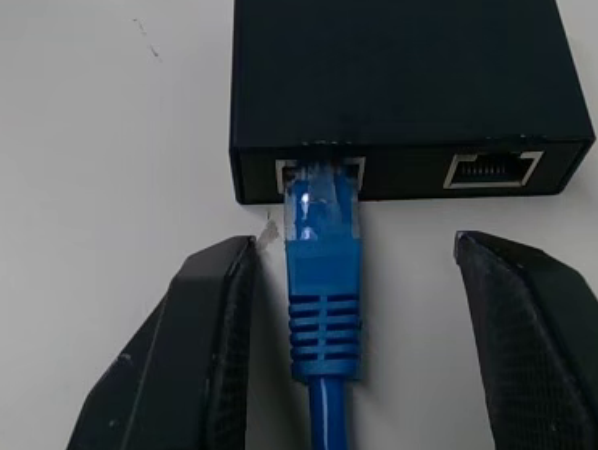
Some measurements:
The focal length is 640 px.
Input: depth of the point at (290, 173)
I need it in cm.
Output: About 9.9 cm.
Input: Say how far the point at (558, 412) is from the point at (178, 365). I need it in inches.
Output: Best guess: 1.5 in.
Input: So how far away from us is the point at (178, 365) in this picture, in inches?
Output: Close to 2.6 in.
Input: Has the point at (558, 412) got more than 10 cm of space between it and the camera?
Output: No
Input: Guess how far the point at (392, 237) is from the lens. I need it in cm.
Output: Around 10.7 cm.
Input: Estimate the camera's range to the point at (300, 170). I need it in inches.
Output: I'd say 3.9 in.
